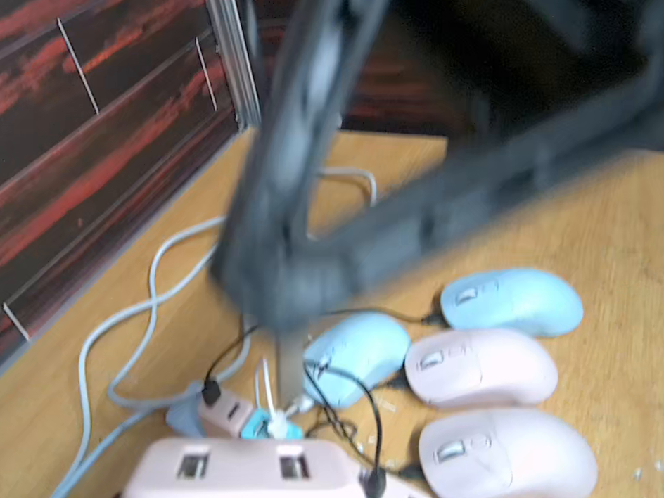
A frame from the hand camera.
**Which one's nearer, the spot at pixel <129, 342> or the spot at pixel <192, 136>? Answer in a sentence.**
Out of the spot at pixel <129, 342> and the spot at pixel <192, 136>, closest to the camera is the spot at pixel <129, 342>.

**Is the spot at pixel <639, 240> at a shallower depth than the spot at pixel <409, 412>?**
no

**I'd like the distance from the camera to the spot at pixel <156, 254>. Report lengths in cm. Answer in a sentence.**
The spot at pixel <156, 254> has a depth from the camera of 56.6 centimeters.

